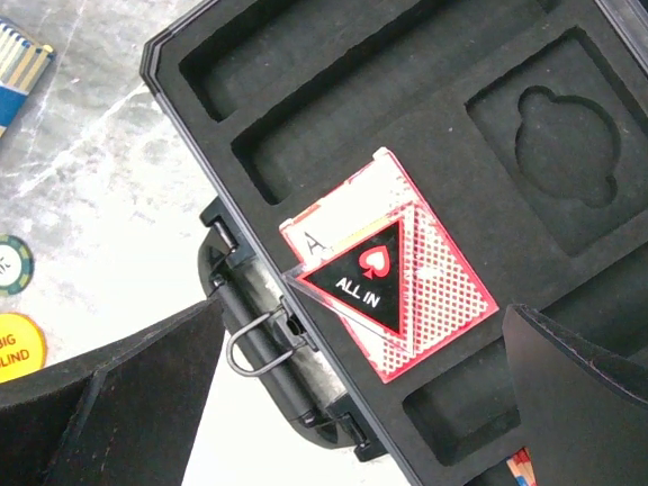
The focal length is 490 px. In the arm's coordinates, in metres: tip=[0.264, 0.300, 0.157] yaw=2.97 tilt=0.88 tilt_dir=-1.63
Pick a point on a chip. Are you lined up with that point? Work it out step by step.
Chip: at (5, 259)
Going straight down, the gripper lands at: (390, 294)
Gap right in the picture ≈ -0.266 m
Gap up in the picture ≈ 0.015 m
Picture right, in the arm's axes = (cos(yaw), sin(yaw)) = (cos(2.97), sin(2.97)) = (-0.985, 0.171)
Picture up, in the arm's axes = (-sin(yaw), cos(yaw)) = (-0.171, -0.985)
Move = gap right × picture right + gap up × picture up = -0.266 × (-0.985, 0.171) + 0.015 × (-0.171, -0.985) = (0.259, -0.060) m
Goal = tip + move = (0.264, 0.300) + (0.259, -0.060) = (0.523, 0.240) m
Distance to move = √(0.259² + (-0.060)²) = 0.266 m
Lined up (within 0.02 m)? 0.266 ≥ 0.02, so no
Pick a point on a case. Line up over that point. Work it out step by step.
Case: at (638, 236)
Going straight down, the gripper lands at: (390, 294)
Gap right in the picture ≈ 0.114 m
Gap up in the picture ≈ 0.027 m
Picture right, in the arm's axes = (cos(yaw), sin(yaw)) = (cos(2.97), sin(2.97)) = (-0.985, 0.171)
Picture up, in the arm's axes = (-sin(yaw), cos(yaw)) = (-0.171, -0.985)
Move = gap right × picture right + gap up × picture up = 0.114 × (-0.985, 0.171) + 0.027 × (-0.171, -0.985) = (-0.117, -0.007) m
Goal = tip + move = (0.264, 0.300) + (-0.117, -0.007) = (0.147, 0.293) m
Distance to move = √((-0.117)² + (-0.007)²) = 0.117 m
Lined up before the move (within 0.02 m)? 0.117 ≥ 0.02, so no
